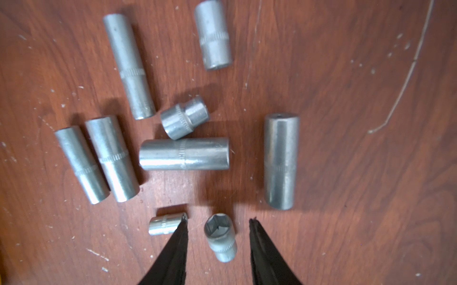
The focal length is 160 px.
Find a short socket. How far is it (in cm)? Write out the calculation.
Pixel: (220, 240)
Edge pixels: (208, 242), (235, 233)
Span in pixels = √((235 - 208)² + (242 - 233)²) = 28 px
True span ≈ 1.7 cm
Distance from the camera = focal length × true span / span in pixels = 160 × 1.7 / 28 = 9.7 cm
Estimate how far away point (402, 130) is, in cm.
8.4
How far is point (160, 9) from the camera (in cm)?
7.8
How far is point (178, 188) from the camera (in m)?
0.10
